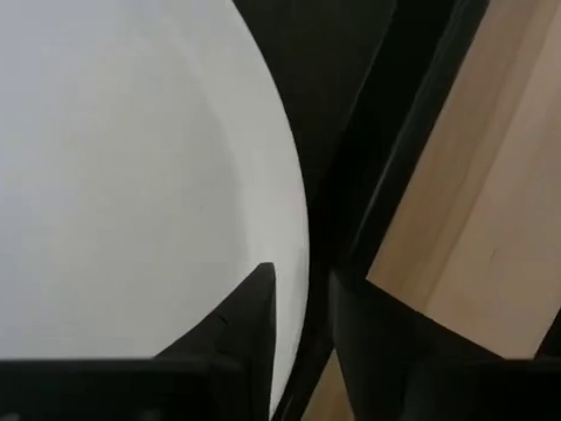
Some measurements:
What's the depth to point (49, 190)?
0.133m
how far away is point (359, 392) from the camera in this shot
0.078m
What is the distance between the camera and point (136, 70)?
0.124m
